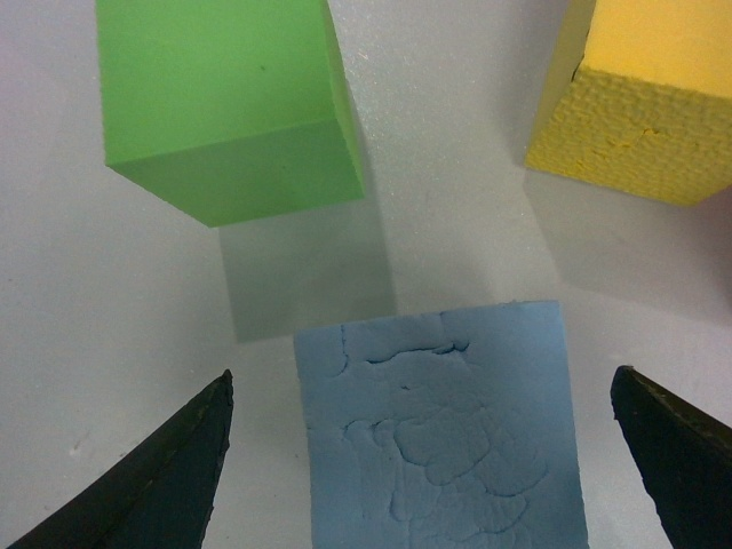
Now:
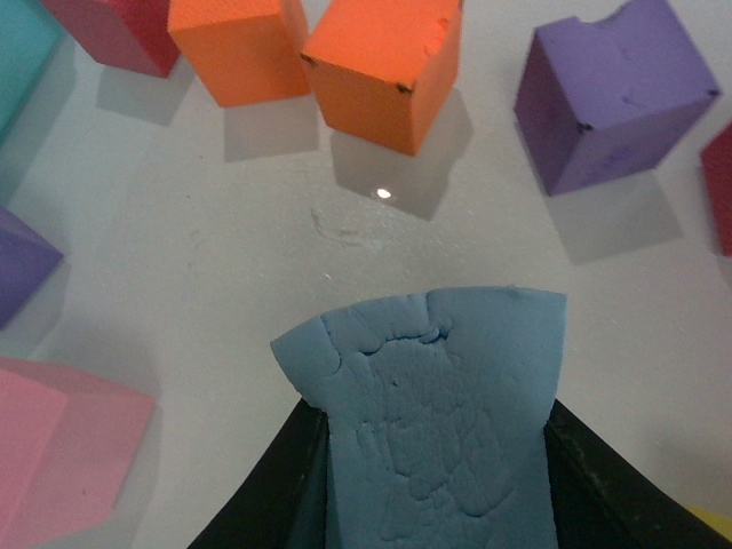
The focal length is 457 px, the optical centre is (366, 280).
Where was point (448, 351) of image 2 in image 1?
moved
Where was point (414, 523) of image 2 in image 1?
moved
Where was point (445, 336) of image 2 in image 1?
moved
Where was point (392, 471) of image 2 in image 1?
moved
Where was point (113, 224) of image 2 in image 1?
out of view
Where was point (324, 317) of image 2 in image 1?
moved
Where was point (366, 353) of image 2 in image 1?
moved
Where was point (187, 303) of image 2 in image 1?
out of view
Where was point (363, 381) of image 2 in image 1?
moved
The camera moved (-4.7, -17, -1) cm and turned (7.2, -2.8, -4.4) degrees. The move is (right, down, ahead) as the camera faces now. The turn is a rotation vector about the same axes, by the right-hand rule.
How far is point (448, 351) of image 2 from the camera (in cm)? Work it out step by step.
In image 1: it moved, so can't triangulate
Depth by eye: about 8.9 cm
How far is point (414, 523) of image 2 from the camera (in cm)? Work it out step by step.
In image 1: it moved, so can't triangulate
Depth by eye: about 8.7 cm
